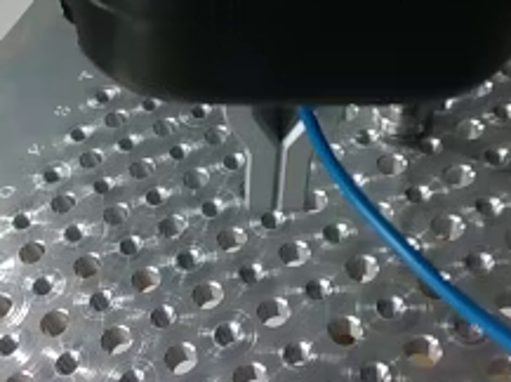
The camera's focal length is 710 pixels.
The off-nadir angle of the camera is 39 deg.
